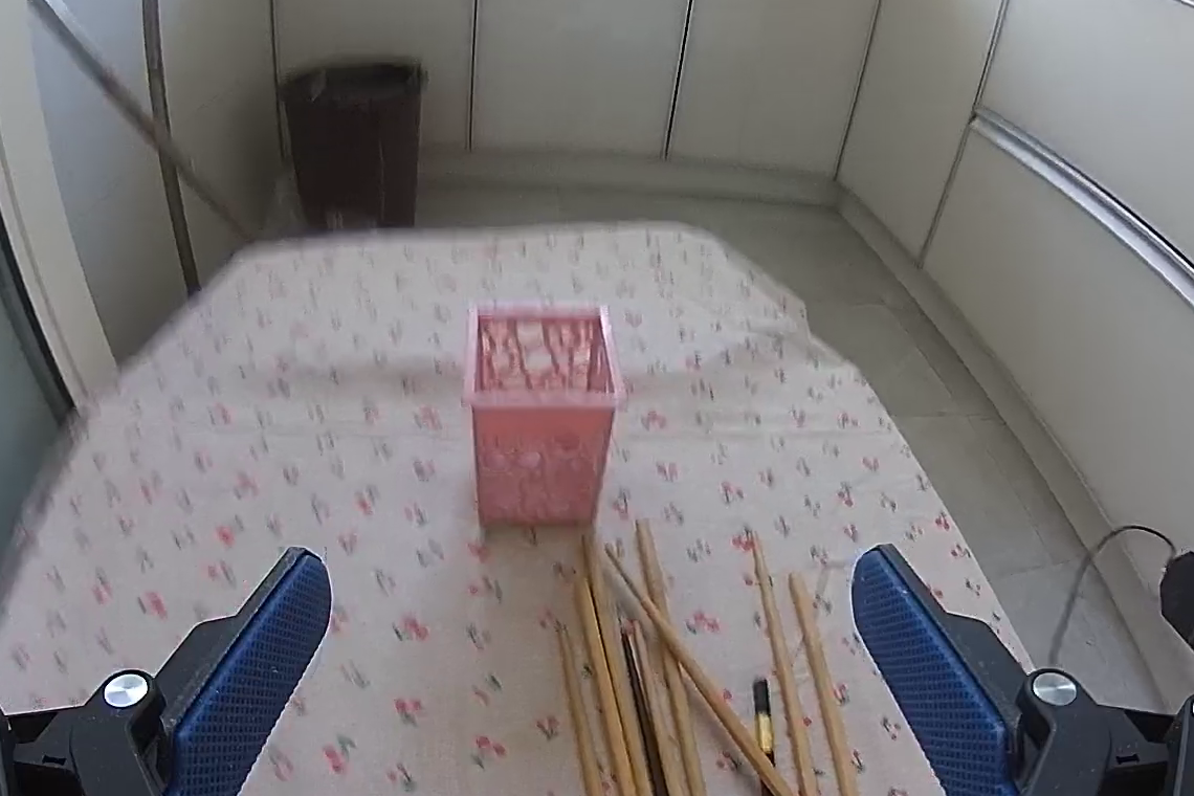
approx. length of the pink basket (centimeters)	12.0
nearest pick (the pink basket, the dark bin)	pink basket
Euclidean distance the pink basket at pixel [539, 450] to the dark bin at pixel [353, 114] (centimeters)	78.1
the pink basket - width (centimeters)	6.7
